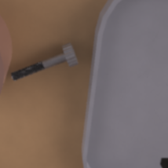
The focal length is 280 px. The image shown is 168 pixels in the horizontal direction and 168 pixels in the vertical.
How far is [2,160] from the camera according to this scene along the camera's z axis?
28.7cm

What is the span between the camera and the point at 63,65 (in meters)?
0.24

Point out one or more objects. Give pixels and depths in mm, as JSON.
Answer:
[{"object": "bolt", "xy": [48, 63], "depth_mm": 229}]

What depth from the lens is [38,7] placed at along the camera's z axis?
22.0 centimetres

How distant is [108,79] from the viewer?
0.831 feet

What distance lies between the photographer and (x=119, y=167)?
0.30 metres
